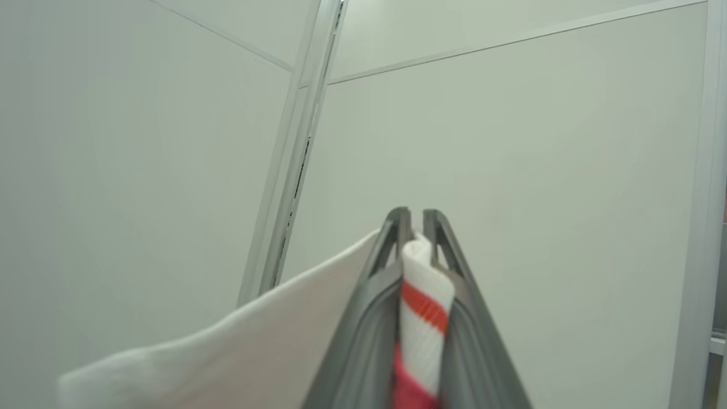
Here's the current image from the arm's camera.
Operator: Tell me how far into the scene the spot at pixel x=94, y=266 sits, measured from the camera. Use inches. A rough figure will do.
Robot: Around 23 in.
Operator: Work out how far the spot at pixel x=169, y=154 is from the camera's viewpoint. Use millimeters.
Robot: Around 640 mm.
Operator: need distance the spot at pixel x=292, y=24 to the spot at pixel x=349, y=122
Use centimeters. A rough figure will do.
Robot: Around 24 cm.
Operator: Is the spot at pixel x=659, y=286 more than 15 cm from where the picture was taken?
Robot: Yes.
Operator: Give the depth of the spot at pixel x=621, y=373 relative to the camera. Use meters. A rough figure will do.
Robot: Around 0.38 m.
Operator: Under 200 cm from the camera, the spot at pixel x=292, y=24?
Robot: Yes.
